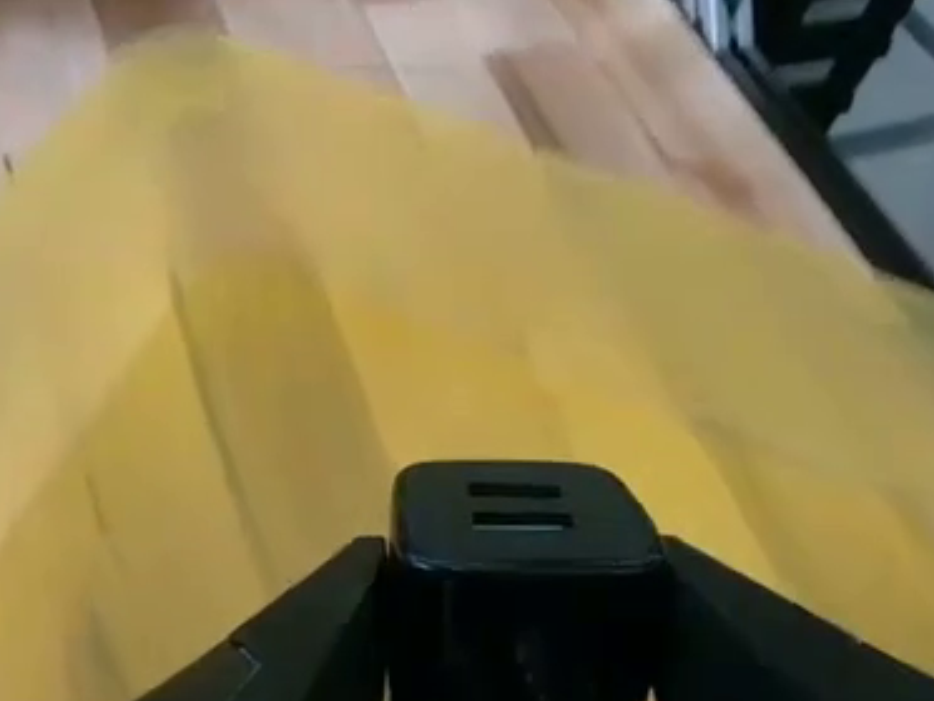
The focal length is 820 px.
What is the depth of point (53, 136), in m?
0.181
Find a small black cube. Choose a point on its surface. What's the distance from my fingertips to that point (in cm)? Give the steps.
Where the fingertips would meet: at (533, 582), depth ≈ 11.0 cm
Small black cube: at (526, 639), depth ≈ 8.8 cm
Ahead = object depth - fingertip depth = 8.8 - 11.0 = -2.2 cm
Right of the fingertips ≈ -0.3 cm
Down from the fingertips ≈ 0.2 cm
Straight-line distance = sqrt(ahead^2 + right^2 + down^2) = sqrt((-2.2)^2 + (-0.3)^2 + 0.2^2) = 2.2 cm
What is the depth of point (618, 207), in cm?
20.4
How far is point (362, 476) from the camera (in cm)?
21.7
